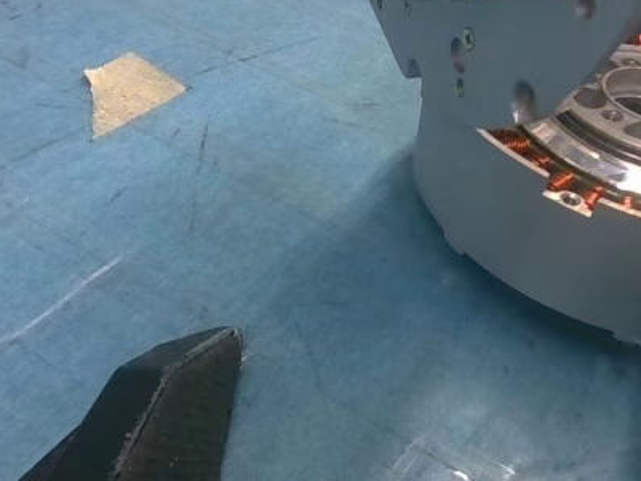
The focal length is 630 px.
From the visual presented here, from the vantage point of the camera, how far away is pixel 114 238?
0.13 metres

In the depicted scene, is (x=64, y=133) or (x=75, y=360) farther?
(x=64, y=133)

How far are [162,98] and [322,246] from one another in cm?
6.5

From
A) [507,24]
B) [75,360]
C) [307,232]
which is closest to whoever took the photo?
[507,24]

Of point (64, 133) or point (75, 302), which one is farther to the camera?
point (64, 133)

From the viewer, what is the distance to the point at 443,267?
12.5 centimetres

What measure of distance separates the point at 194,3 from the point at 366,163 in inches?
3.62

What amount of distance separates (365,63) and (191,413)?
12.9 centimetres

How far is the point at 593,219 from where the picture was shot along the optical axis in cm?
9.3

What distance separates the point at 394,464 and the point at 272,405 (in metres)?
0.02

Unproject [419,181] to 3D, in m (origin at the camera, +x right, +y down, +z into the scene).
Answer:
(0.021, -0.012, 0.131)

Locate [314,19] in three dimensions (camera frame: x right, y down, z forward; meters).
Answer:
(-0.002, -0.068, 0.201)

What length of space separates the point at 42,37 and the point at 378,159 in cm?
10.1

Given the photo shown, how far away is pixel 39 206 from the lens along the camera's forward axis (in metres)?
0.13

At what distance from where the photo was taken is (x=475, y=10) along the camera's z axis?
0.280 ft

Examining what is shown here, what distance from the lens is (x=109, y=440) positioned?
67 mm

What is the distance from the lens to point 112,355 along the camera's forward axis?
0.11 metres

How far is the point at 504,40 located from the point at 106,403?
0.220 feet

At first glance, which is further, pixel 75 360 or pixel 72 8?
pixel 72 8

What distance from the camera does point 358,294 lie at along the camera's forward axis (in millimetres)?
118

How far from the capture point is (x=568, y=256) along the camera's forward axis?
0.323 feet

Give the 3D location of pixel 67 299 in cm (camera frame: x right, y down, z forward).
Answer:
(-4.4, 1.1, 11.5)

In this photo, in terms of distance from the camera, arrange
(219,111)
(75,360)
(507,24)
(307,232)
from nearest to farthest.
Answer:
(507,24)
(75,360)
(307,232)
(219,111)
